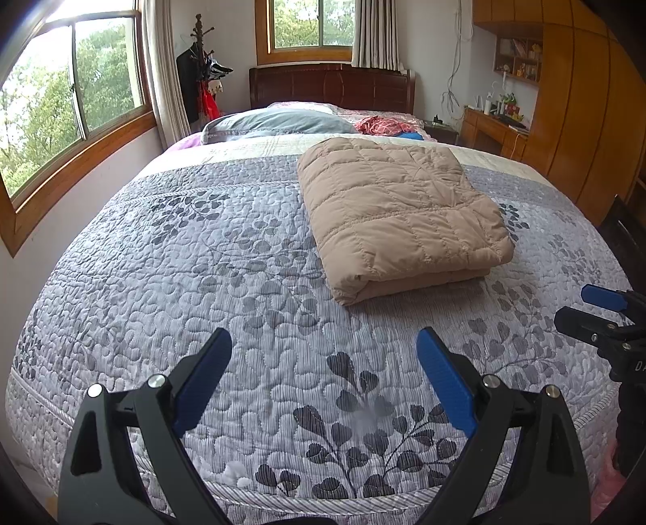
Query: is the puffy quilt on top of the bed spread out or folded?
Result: it's folded up into a thick bundle.
Query: How far off is the red cloth near (384, 125) from the dark headboard near (331, 85) (millimeters)? No need to be exact.
Result: 1192
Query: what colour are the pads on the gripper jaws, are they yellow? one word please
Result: blue
Query: Of the coat rack near (202, 72) and the dark headboard near (331, 85), which one is farther from the camera?
Result: dark headboard
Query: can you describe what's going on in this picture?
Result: it's a bedroom seen through a fisheye lens, with a big bed under a grey quilted cover and a beige padded quilt lying on it. there are windows with trees outside, a stand with things hung on it in the corner and wooden cabinets on the right. black gripper jaws with blue pads reach in from the bottom, and part of another gripper shows at the right edge.
